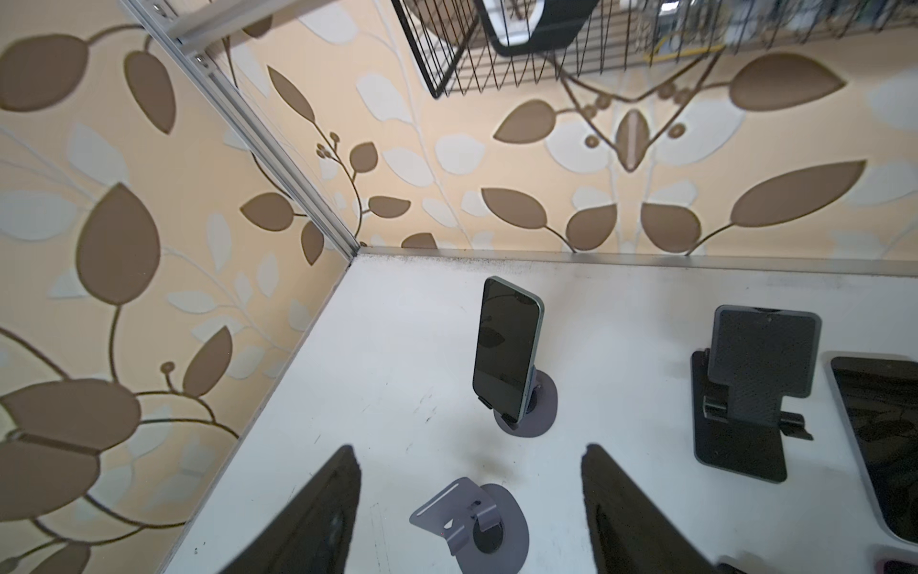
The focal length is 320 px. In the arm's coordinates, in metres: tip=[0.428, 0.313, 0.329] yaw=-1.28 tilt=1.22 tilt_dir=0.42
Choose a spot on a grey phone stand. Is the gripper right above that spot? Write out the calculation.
Grey phone stand: pixel (473, 513)
Where the gripper would land: (571, 549)
Offset right in the image ≈ -0.082 m
Offset up in the image ≈ 0.025 m
Image right, in the arm's axes = (cos(yaw), sin(yaw)) = (cos(-1.28), sin(-1.28)) = (0.287, -0.958)
Image up, in the arm's axes = (-sin(yaw), cos(yaw)) = (0.958, 0.287)
Move = offset right * image right + offset up * image up = -0.082 * (0.287, -0.958) + 0.025 * (0.958, 0.287) = (0.000, 0.086) m
New position = tip + move = (0.428, 0.313) + (0.000, 0.086) = (0.428, 0.399) m
Length of the move = sqrt(0.000^2 + 0.086^2) = 0.086 m
Lined up (within 0.02 m)? 0.086 >= 0.02, so no
